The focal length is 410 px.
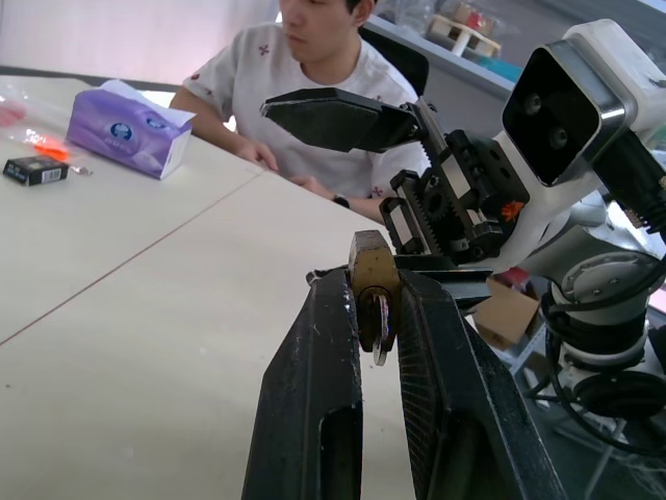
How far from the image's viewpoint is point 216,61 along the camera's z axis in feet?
3.05

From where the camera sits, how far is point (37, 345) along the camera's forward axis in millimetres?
245

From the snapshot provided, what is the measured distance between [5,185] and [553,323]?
47.5 cm

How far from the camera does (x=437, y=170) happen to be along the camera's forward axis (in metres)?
0.17

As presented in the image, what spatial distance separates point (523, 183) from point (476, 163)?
2.0 cm

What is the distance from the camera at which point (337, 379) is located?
6.1 cm

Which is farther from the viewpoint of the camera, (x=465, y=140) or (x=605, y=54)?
(x=465, y=140)

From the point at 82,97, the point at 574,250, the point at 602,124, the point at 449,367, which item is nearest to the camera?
the point at 449,367

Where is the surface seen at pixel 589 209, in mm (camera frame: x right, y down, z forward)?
(143, -25, 227)

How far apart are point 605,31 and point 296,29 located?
0.75 meters

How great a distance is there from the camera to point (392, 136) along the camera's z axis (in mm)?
191

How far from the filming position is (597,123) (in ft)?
0.40

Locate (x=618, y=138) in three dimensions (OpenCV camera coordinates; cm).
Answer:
(9.4, -3.8, 13.3)

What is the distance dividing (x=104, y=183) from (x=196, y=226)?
0.11 m

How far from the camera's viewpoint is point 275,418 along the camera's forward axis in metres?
0.06

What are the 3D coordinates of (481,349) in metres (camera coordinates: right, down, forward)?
(0.025, 0.016, 0.070)

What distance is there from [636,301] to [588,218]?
0.227ft

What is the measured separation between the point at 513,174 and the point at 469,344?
0.11m

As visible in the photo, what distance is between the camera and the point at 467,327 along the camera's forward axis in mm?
75

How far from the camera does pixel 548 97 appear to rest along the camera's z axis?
0.14 metres

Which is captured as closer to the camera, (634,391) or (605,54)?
(605,54)

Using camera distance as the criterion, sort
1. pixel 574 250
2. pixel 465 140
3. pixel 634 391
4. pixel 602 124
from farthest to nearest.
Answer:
1. pixel 634 391
2. pixel 574 250
3. pixel 465 140
4. pixel 602 124

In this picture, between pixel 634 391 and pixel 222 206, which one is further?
pixel 222 206
